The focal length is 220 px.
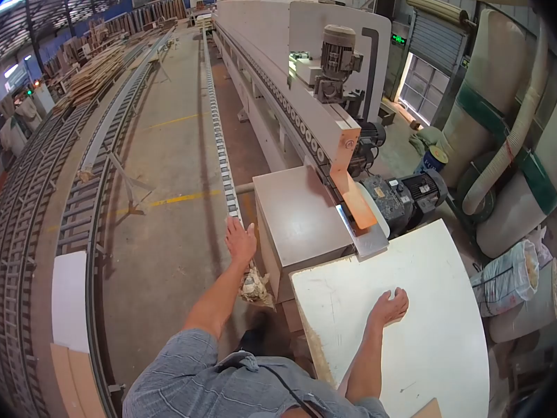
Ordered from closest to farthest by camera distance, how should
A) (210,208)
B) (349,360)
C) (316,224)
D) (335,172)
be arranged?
(349,360)
(316,224)
(335,172)
(210,208)

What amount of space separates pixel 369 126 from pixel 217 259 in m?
1.34

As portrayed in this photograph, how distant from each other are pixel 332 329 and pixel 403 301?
0.814 feet

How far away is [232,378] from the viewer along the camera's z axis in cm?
23.2

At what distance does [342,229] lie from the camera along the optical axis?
2.440 feet

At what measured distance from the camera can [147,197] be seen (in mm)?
2023

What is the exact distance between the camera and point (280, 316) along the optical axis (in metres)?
1.36

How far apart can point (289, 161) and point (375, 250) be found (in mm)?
804

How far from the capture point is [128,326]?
4.101 feet

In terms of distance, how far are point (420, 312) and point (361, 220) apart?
462mm

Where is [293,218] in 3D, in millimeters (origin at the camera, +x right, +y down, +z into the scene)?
(53, 34, 762)

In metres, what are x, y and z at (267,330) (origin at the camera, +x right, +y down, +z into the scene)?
(-0.063, 0.827, 1.299)

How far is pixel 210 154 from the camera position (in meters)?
2.44

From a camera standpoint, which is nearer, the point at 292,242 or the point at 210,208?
the point at 292,242

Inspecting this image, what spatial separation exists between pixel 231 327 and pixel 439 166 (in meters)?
2.68

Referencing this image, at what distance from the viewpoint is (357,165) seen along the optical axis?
98.9 centimetres

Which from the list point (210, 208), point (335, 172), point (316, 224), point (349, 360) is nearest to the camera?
point (349, 360)

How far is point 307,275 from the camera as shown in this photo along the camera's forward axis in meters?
0.67

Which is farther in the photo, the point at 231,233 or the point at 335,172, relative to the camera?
the point at 335,172

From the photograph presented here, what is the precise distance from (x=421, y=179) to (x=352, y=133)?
60.4 cm

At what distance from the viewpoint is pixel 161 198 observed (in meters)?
2.00

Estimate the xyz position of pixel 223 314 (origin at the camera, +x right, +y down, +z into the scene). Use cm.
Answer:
(-12.2, 24.3, 43.9)

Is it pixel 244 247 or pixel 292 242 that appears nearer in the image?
pixel 244 247
